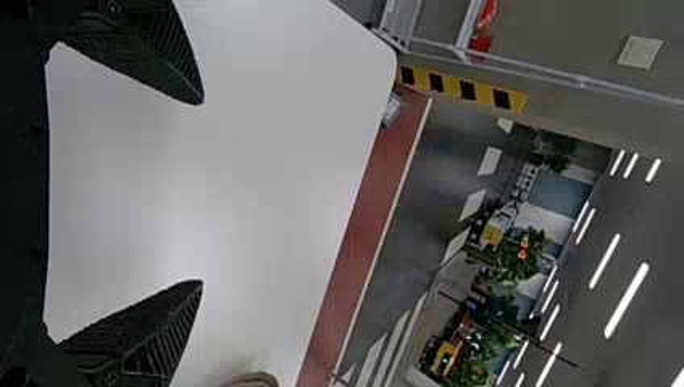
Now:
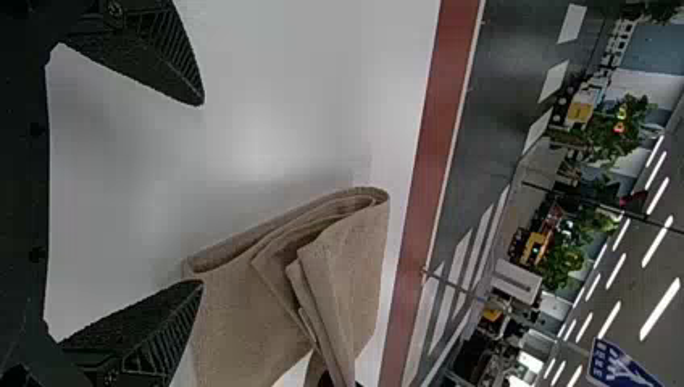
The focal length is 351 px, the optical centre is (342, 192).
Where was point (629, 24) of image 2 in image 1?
[534, 169]
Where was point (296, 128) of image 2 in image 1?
[215, 311]
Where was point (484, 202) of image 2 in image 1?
[402, 306]
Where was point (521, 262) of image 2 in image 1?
[431, 370]
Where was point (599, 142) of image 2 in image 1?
[506, 264]
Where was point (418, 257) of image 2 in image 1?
[328, 359]
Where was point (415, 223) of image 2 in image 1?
[331, 322]
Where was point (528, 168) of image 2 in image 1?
[445, 279]
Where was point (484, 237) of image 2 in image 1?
[397, 343]
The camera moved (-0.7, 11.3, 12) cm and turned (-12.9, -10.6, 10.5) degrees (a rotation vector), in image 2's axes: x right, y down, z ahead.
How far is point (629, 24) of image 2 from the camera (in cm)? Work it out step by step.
In image 1: (534, 169)
Lens distortion: small
Without the rotation = (534, 169) rotated by (12.9, 10.6, -10.5) degrees = (627, 29)
Shift in y = 29 − 24 = 5 px, too small to triangulate
Depth ≈ 899.3 cm
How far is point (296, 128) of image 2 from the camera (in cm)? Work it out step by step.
In image 1: (215, 311)
Lens distortion: small
Without the rotation = (215, 311) rotated by (12.9, 10.6, -10.5) degrees = (303, 238)
Shift in y = 238 − 128 = 110 px
Pixels from centre = 238 − 192 = 46 px
Depth = (focal length × move down − pixels from centre × move ahead) ÷ shift = (351 × 11.3 − 46 × 12) ÷ 110 = (3966.3 − 552) ÷ 110 = 3414.3 ÷ 110 = 31.0 cm
